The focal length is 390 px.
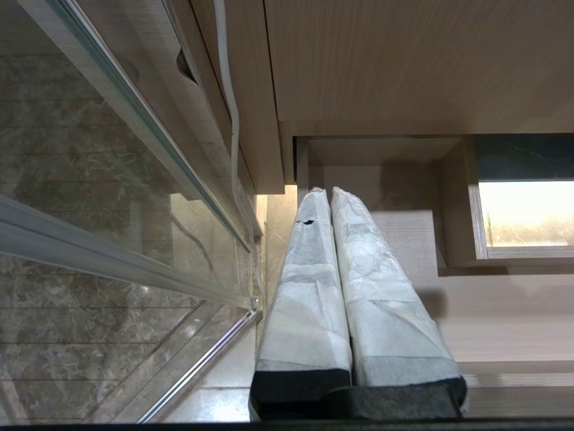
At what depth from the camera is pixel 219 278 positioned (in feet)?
1.918

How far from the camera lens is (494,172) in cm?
76.3

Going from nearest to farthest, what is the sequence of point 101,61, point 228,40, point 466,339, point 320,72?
point 101,61 < point 228,40 < point 320,72 < point 466,339

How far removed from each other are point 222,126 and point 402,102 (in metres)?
0.212

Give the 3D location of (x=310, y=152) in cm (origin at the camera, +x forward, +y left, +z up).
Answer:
(66.0, -4.0, 10.5)

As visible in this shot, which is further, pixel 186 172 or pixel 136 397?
pixel 136 397

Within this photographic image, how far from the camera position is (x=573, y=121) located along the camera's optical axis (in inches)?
20.10

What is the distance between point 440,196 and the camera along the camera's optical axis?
2.300 ft

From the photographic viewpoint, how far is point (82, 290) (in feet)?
3.009

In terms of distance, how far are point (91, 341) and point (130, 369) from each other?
111mm

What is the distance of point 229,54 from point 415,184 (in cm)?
46.6

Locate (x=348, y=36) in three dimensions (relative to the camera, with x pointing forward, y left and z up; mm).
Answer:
(350, -55, 159)

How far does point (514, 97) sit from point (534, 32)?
0.117 m

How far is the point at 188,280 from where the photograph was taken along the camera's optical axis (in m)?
0.418

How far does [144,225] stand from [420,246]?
20.27 inches

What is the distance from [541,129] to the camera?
0.536 meters

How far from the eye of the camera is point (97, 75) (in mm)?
241

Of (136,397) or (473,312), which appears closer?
(473,312)

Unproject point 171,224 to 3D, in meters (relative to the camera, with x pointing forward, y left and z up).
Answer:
(0.384, 0.113, -0.010)

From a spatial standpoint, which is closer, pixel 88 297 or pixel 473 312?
pixel 473 312

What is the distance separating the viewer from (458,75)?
0.407m

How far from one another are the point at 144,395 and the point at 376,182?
0.664m

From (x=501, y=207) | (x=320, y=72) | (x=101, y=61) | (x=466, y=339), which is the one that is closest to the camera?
(x=101, y=61)
